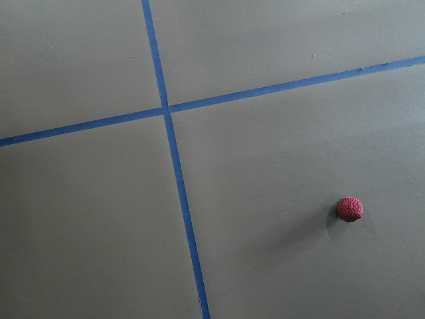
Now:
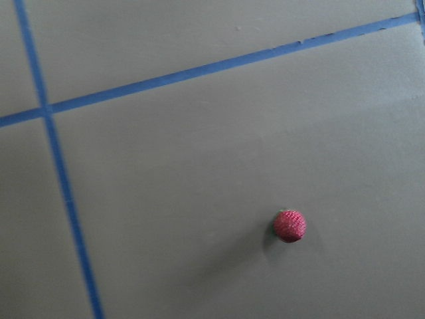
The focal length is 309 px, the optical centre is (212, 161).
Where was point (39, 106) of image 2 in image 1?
[161, 106]
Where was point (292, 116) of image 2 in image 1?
[353, 125]
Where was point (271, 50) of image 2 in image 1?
[339, 73]
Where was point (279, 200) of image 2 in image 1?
[341, 189]
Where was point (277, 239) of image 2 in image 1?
[339, 220]
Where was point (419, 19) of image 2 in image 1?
out of view
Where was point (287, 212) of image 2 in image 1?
[349, 198]
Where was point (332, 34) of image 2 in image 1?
[386, 64]
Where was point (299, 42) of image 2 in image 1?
[360, 69]
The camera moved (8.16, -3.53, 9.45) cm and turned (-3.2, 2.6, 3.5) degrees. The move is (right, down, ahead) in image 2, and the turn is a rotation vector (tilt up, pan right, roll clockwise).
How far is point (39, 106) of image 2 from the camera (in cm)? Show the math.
Match in image 1: (161, 106)
Lens distortion: small
Corrected for the turn = (161, 106) rotated by (3.2, -2.6, -3.5) degrees = (142, 91)
Disparity in x = 142 − 39 = 103 px
Pixels from centre = 142 − 212 = -70 px
Depth = (focal length × move right − pixels from centre × move ahead) / disparity = (309 × 8.16 − (-70) × 9.45) / 103 = (2521.44 − (-661.5)) / 103 = 3182.94 / 103 = 30.9 cm
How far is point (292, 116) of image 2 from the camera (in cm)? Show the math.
Match in image 1: (353, 125)
Lens distortion: small
Corrected for the turn = (353, 125) rotated by (3.2, -2.6, -3.5) degrees = (335, 100)
Disparity in x = 335 − 292 = 43 px
Pixels from centre = 335 − 212 = 123 px
Depth = (focal length × move right − pixels from centre × move ahead) / disparity = (309 × 8.16 − 123 × 9.45) / 43 = (2521.44 − 1162.35) / 43 = 1359.09 / 43 = 31.6 cm
